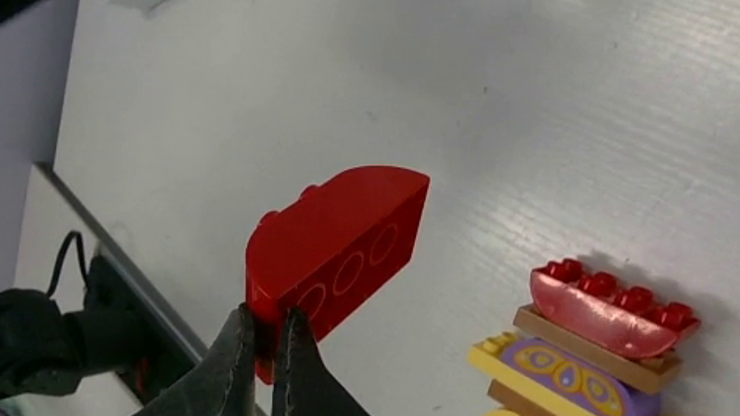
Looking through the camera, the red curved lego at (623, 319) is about 0.25 metres away.
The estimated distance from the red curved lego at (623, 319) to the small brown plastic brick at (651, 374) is 0.02 metres.
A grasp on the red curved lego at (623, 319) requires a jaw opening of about 0.03 metres.
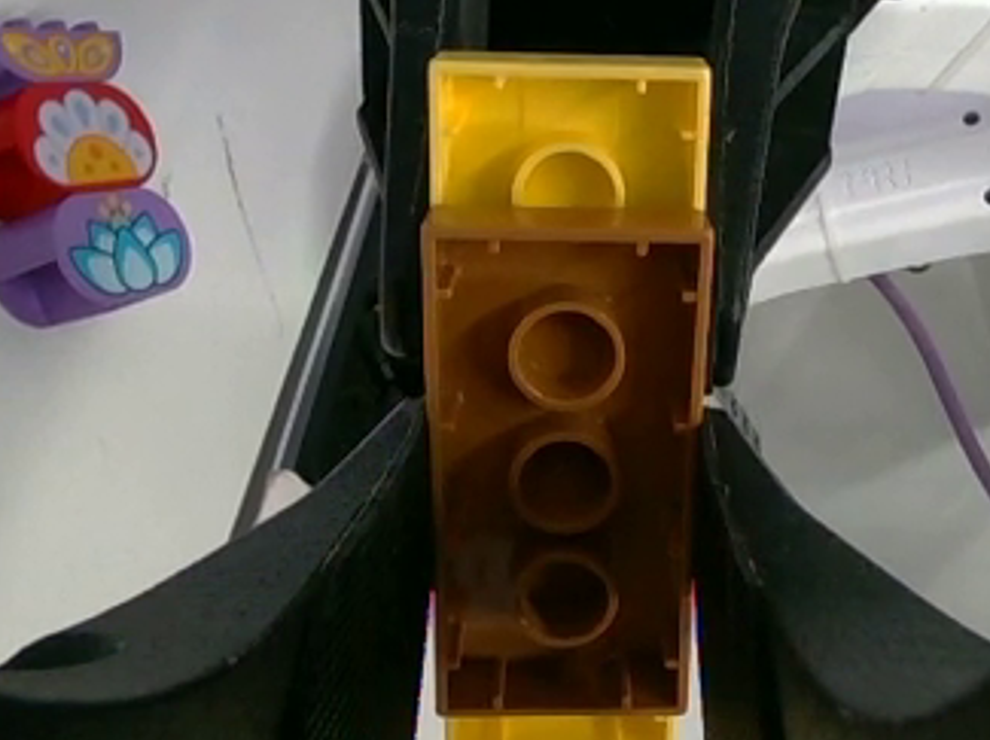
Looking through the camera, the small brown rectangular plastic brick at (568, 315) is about 0.13 metres away.
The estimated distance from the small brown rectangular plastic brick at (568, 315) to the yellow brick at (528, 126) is 0.02 metres.
